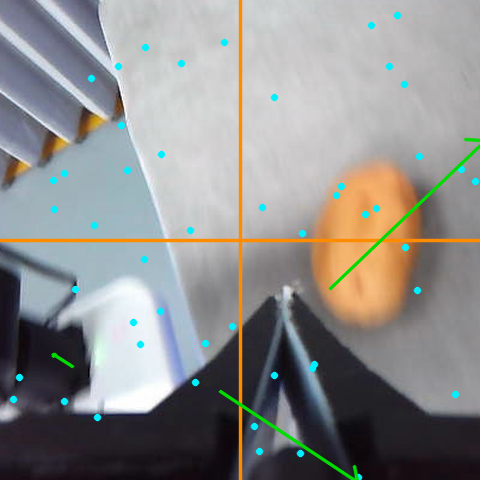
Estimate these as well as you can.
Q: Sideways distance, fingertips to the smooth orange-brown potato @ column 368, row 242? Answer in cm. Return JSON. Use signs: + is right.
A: {"right_cm": 4.6}
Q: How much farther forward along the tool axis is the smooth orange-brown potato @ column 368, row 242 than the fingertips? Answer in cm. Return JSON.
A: {"answer_cm": 15.9}
